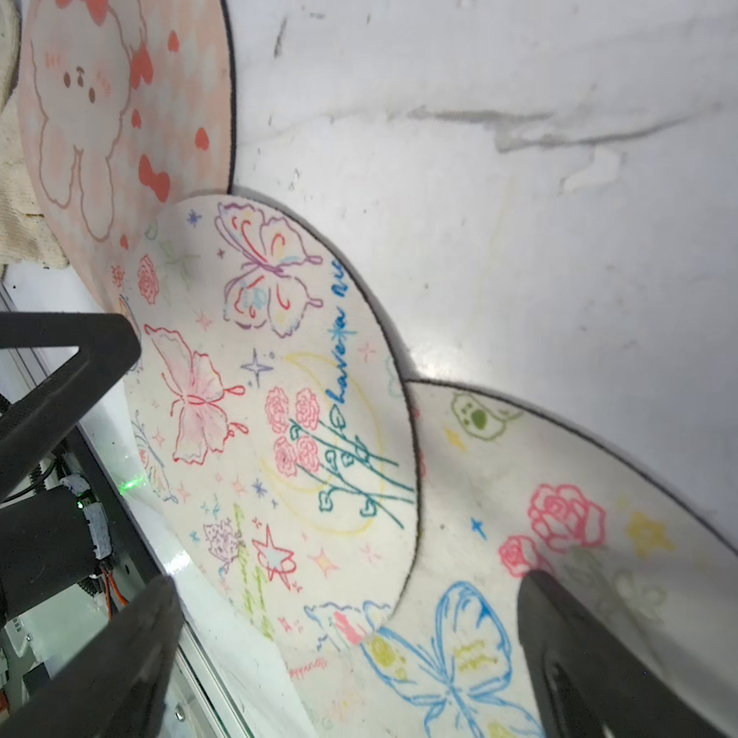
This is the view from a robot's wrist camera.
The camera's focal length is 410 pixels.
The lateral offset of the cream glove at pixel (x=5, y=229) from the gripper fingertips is 22.4 cm to the left.
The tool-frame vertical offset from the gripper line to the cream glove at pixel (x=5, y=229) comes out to 4.0 cm up.
